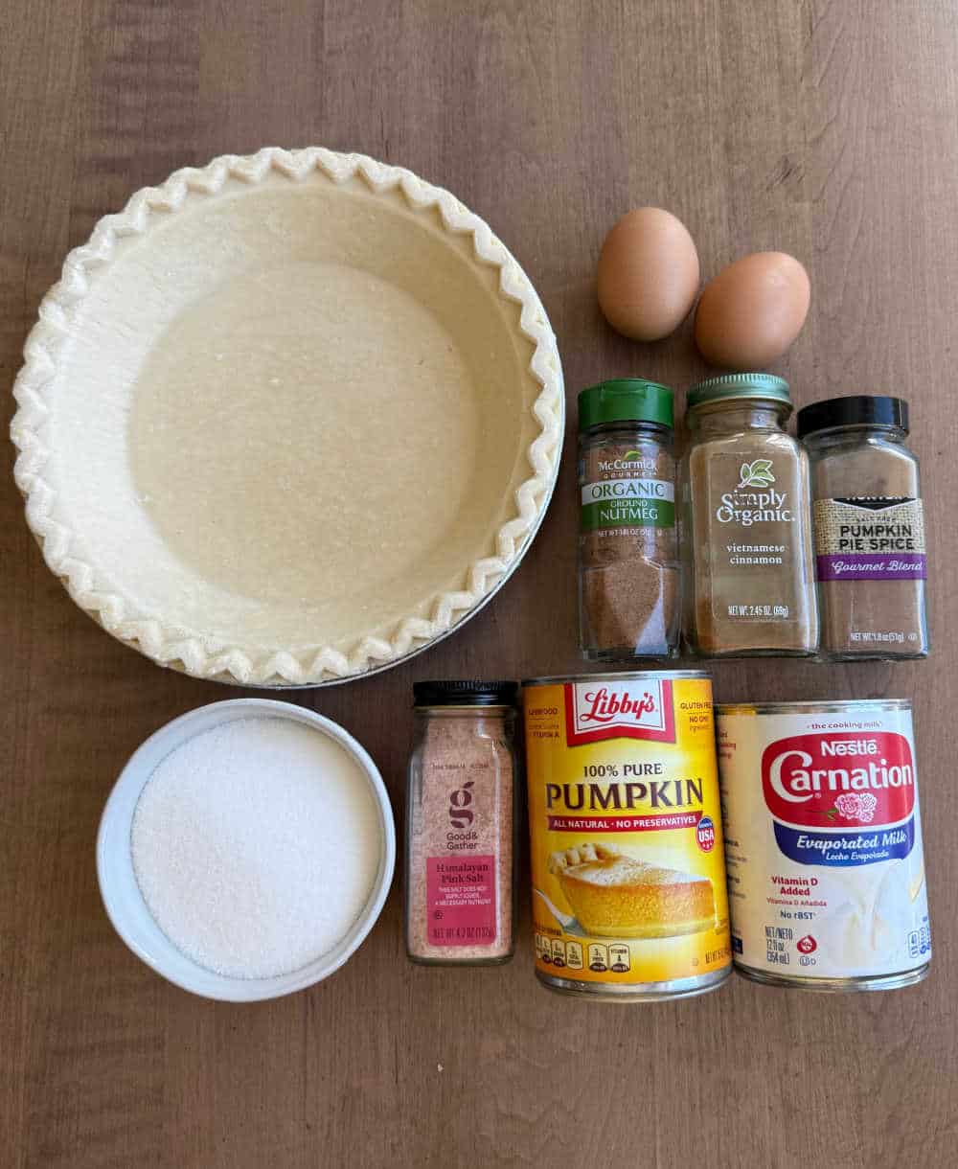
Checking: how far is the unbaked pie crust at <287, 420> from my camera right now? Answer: That's 42.0 centimetres.
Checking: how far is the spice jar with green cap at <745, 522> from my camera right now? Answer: That's 40.3 centimetres.
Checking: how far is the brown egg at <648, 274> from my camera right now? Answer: That's 40.8 centimetres.
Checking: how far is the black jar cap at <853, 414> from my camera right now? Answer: That's 40.6 centimetres.
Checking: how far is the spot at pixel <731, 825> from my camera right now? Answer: That's 38.9 centimetres.
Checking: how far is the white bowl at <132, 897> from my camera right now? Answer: That's 38.6 centimetres.
